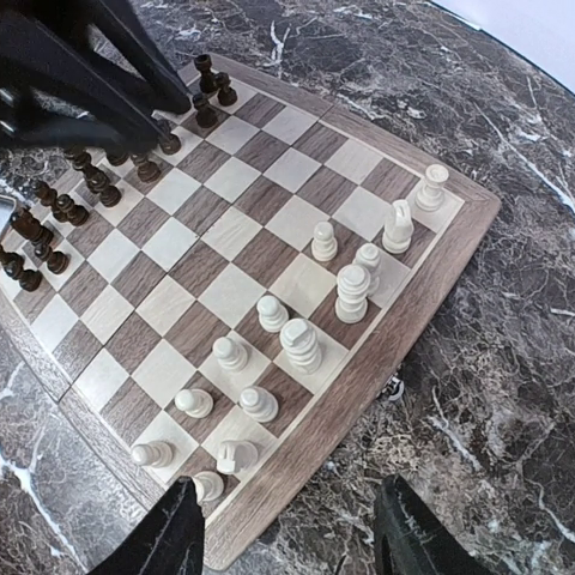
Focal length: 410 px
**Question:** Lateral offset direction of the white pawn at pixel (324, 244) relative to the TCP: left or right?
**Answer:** Right

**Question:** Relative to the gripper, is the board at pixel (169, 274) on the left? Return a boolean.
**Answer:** True

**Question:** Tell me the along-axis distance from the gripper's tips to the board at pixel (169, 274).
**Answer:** Approx. 0.167 meters

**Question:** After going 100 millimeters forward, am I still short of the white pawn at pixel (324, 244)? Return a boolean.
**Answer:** True

